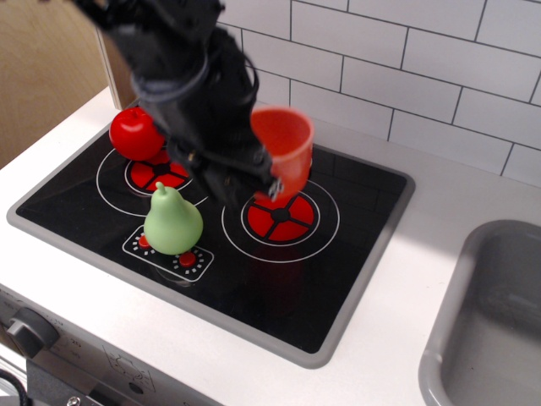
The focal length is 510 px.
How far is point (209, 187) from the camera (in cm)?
33.9
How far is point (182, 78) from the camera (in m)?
0.239
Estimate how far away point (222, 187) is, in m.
0.293
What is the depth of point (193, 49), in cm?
23.4
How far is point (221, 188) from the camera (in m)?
0.296
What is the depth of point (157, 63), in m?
0.233
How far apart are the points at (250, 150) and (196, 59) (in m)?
0.054
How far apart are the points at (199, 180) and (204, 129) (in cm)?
6.3
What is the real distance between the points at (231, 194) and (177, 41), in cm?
9.9
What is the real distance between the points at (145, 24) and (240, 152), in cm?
8.2
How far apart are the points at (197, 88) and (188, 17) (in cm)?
3.4
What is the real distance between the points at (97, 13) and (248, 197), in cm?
14.6
